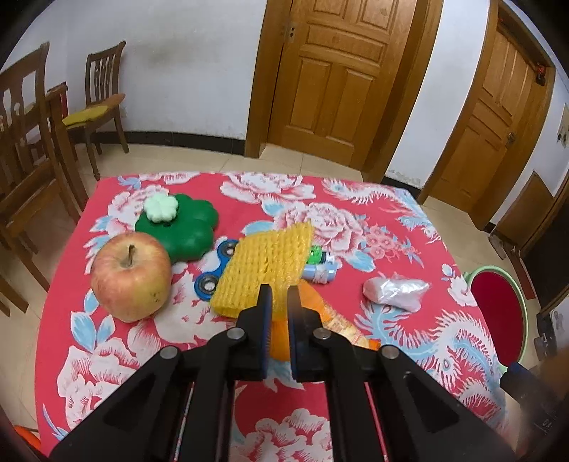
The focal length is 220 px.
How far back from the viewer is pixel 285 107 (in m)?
1.402

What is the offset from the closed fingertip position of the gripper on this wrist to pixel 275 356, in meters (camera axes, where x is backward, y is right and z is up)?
(-0.018, -0.005, -0.057)

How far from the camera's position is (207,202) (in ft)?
0.771

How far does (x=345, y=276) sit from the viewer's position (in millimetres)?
224

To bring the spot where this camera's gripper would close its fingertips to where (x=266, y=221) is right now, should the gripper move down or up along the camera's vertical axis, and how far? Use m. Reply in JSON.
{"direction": "up", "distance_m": 0.052}

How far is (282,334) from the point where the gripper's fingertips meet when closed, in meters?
0.037

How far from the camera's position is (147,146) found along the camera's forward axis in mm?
1419

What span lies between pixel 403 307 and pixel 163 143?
5.902ft

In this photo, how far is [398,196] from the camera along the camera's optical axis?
0.366 meters

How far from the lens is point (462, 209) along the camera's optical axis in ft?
5.337

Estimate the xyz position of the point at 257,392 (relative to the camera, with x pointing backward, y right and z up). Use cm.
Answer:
(-13.6, -1.9, -12.1)

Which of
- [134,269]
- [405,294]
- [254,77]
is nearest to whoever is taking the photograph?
[134,269]

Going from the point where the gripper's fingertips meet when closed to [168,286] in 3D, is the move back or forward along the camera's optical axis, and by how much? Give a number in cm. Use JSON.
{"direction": "forward", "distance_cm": 2.1}

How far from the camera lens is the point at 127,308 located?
4.69 inches

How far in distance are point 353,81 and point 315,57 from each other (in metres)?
0.308

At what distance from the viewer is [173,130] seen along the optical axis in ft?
4.400

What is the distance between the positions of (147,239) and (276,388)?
15.4cm

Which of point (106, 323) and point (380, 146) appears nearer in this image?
point (106, 323)

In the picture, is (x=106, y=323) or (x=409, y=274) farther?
(x=409, y=274)

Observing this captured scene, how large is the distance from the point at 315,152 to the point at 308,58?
0.739 m

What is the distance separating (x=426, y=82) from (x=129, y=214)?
59.25 inches

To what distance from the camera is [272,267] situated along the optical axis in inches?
5.90

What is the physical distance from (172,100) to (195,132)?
30.8cm

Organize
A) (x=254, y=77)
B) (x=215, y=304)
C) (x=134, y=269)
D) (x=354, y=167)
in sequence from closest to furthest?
(x=134, y=269), (x=215, y=304), (x=254, y=77), (x=354, y=167)

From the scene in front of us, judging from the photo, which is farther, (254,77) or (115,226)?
(254,77)

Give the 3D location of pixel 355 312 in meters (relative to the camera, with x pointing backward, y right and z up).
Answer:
(-0.196, 0.072, -0.076)

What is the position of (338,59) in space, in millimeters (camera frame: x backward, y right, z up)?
(-1064, 373, 1160)
